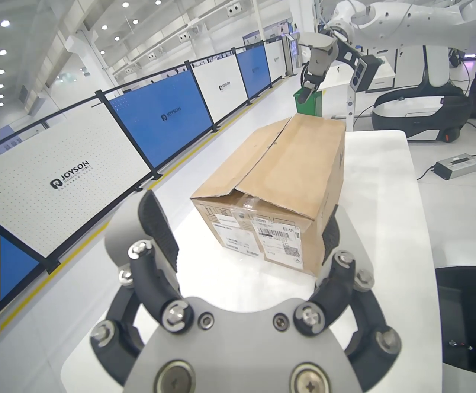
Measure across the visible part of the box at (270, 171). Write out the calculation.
Real size ≈ 33.3 cm
Edge pixels: (250, 255), (284, 119)
Size in the image = √((284 − 250)² + (255 − 119)²) = 140 px
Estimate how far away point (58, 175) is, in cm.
167.5
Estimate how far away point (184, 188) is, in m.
2.031
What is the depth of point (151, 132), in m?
2.388
